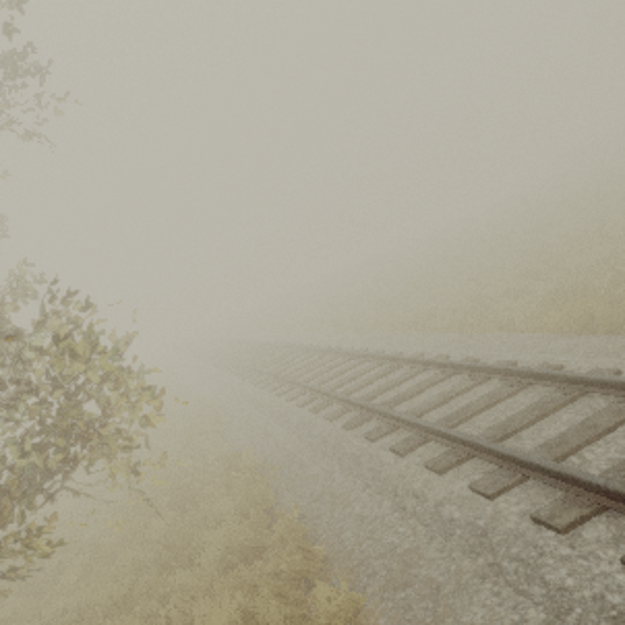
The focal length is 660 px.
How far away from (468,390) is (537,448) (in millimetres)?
2973

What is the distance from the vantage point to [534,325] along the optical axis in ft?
42.8

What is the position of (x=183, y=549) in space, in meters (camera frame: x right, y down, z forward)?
(-2.01, 3.62, 9.90)

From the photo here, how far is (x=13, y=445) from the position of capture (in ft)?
23.0

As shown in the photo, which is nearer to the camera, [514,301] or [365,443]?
[365,443]

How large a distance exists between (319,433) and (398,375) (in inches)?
85.6

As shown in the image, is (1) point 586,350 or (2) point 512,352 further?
(2) point 512,352

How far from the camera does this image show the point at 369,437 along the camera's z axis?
9.75 m

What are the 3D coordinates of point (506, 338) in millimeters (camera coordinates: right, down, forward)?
(3464, 492, 12695)

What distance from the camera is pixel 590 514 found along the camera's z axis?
554cm

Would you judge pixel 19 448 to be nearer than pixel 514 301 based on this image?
Yes

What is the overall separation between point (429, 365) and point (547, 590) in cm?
707

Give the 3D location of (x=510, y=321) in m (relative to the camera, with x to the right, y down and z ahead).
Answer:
(4.07, 0.21, 14.61)

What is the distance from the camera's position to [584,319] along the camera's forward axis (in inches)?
446

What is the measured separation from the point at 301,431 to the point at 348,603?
246 inches

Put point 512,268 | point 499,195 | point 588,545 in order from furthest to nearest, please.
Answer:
point 499,195
point 512,268
point 588,545

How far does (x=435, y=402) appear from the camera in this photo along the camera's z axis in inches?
393

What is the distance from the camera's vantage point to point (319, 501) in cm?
879

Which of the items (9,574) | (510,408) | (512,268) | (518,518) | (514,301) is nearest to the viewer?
(518,518)

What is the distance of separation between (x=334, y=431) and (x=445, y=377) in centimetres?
202

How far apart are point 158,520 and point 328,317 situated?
59.7 ft

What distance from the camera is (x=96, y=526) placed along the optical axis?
13501mm
